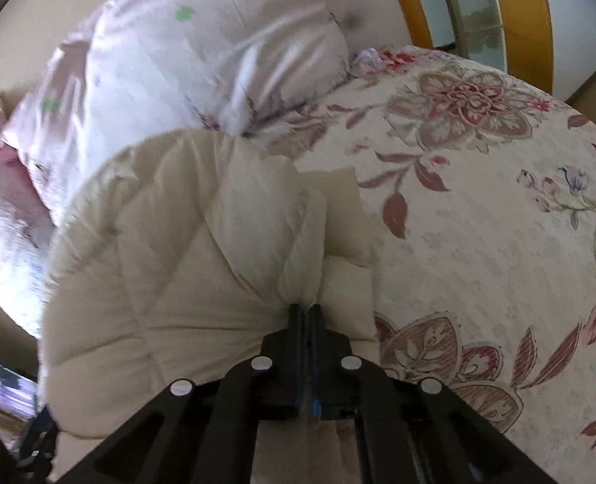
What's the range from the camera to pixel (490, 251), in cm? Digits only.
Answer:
12.1
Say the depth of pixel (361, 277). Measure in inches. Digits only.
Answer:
5.1
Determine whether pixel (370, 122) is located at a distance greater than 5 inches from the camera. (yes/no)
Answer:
Yes.
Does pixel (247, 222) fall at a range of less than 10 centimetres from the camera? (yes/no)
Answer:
No.
